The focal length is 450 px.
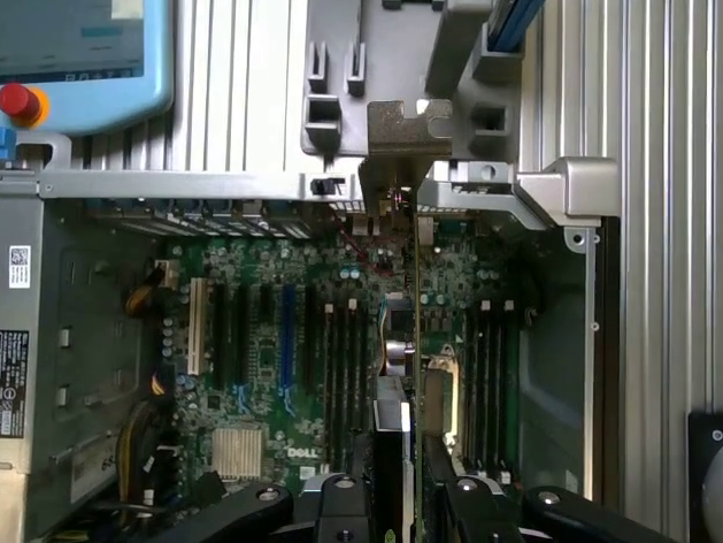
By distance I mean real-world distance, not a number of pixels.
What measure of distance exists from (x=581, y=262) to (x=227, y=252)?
0.962 feet

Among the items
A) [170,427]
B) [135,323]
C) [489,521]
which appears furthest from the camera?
[170,427]

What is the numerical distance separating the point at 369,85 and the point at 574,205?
25.1 centimetres

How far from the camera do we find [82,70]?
1.345 feet

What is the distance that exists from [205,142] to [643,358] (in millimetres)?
465

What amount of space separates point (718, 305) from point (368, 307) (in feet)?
1.081

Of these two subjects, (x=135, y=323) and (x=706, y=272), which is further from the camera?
(x=706, y=272)

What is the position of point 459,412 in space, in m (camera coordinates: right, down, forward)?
(0.087, 0.126, 0.401)

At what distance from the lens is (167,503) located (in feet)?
1.264

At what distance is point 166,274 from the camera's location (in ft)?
1.284

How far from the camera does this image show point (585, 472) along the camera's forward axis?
0.251 meters

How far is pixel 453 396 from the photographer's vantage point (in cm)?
40.2

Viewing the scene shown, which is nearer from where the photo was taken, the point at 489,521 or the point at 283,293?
the point at 489,521

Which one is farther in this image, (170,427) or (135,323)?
(170,427)

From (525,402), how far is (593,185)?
206mm

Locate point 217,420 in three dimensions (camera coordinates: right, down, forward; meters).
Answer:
(-0.130, 0.135, 0.406)

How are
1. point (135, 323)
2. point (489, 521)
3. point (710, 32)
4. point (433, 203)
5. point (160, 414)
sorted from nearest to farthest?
point (489, 521) < point (433, 203) < point (160, 414) < point (135, 323) < point (710, 32)

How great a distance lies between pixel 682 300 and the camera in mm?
423

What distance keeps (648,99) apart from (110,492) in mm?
587

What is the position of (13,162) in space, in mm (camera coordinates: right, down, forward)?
(-232, -73, 298)

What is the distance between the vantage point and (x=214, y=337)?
40.8 centimetres

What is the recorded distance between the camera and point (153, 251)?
406 mm

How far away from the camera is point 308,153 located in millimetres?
435
